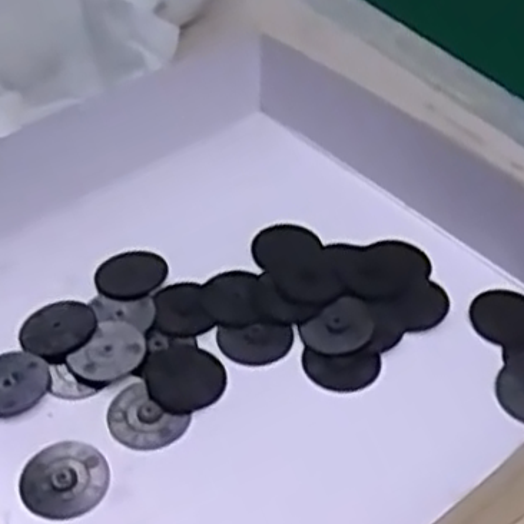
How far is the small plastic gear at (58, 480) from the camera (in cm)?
28.9
